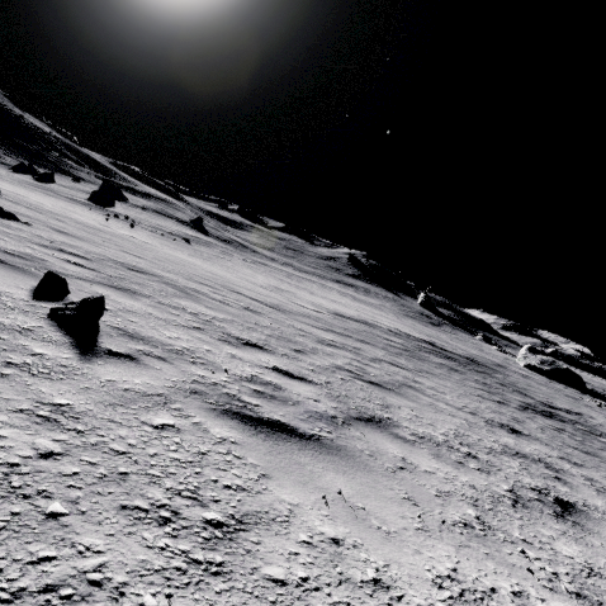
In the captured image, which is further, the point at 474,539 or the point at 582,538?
the point at 582,538

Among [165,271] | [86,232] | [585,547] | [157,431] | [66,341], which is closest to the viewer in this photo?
[157,431]

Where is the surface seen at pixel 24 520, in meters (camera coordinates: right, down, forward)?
(-0.94, 0.74, 1.31)

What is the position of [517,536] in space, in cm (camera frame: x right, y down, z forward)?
(157, 172, 299)

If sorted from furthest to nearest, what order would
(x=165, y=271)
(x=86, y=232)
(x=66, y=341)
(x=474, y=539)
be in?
(x=86, y=232)
(x=165, y=271)
(x=66, y=341)
(x=474, y=539)

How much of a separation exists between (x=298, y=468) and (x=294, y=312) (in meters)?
10.8

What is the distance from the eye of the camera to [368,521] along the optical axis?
7.49 ft

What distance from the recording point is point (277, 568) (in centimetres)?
159

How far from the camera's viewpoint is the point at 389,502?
2.66m

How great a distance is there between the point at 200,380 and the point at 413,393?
17.2ft

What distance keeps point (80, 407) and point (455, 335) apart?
175ft

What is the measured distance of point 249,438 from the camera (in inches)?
108

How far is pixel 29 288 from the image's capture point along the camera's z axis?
13.3 ft

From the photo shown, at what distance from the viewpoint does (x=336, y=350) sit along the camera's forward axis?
9108 mm

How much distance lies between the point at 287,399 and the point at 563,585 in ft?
7.89

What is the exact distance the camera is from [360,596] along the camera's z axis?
5.37 feet

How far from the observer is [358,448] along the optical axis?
345 centimetres

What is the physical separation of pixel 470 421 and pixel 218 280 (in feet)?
29.6

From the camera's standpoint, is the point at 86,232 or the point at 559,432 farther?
the point at 86,232

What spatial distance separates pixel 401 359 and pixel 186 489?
1136 cm

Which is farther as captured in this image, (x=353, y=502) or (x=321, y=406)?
(x=321, y=406)

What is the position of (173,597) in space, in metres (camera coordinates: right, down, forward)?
(-0.42, 0.95, 1.26)

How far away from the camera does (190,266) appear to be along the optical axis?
14502 mm
